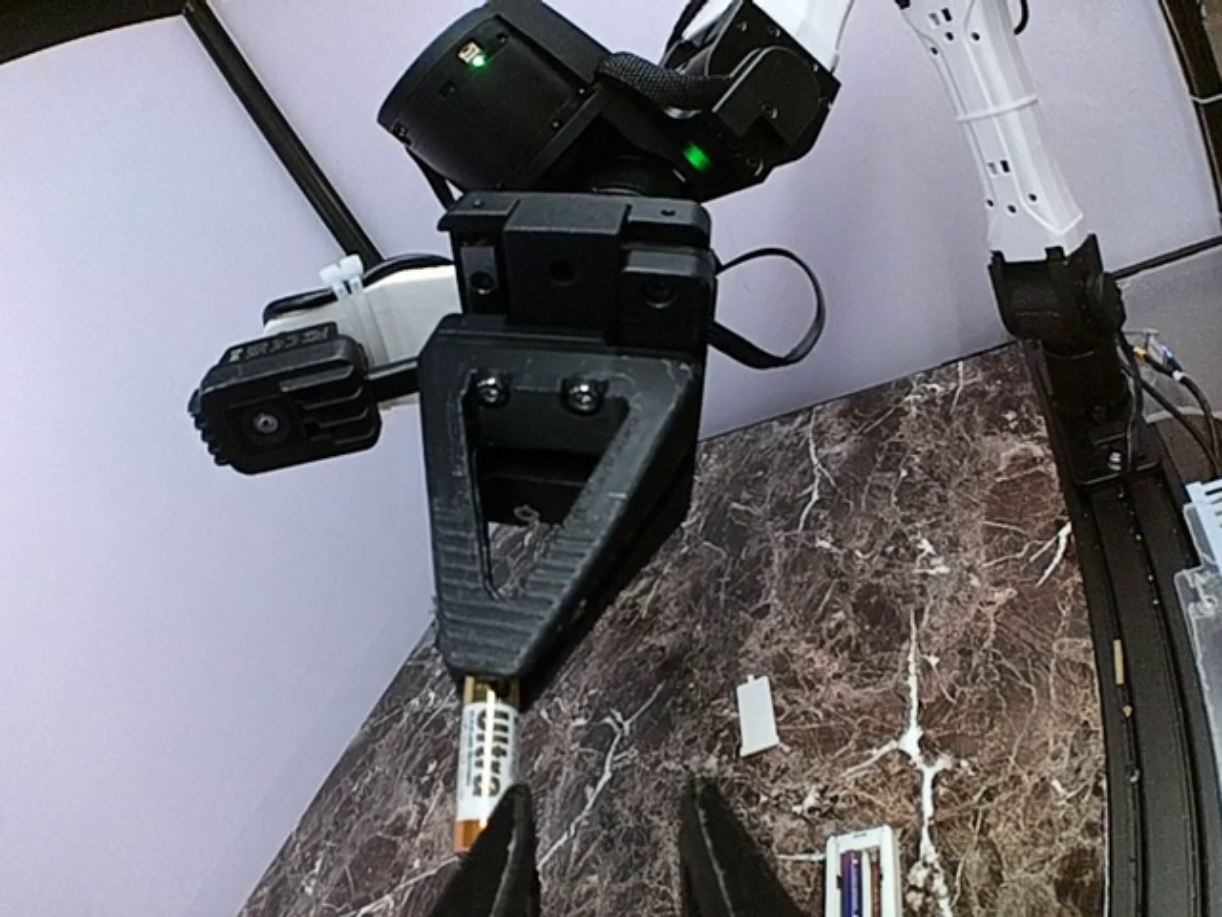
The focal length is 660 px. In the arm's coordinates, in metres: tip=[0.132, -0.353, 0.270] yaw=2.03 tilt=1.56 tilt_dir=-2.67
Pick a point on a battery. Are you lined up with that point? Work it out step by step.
Battery: pixel (489, 705)
Going straight down, the gripper lands: below the picture
Offset right in the picture ≈ -0.016 m
Offset up in the picture ≈ 0.019 m
Picture right, in the arm's axes = (cos(yaw), sin(yaw)) = (cos(2.03), sin(2.03)) = (-0.443, 0.896)
Picture up, in the arm's axes = (-sin(yaw), cos(yaw)) = (-0.896, -0.443)
Move = offset right * picture right + offset up * picture up = -0.016 * (-0.443, 0.896) + 0.019 * (-0.896, -0.443) = (-0.010, -0.023) m
Target = tip + move = (0.132, -0.353) + (-0.010, -0.023) = (0.122, -0.376) m
Distance to move = sqrt((-0.010)^2 + (-0.023)^2) = 0.025 m
Lined up (within 0.02 m)? 0.025 >= 0.02, so no
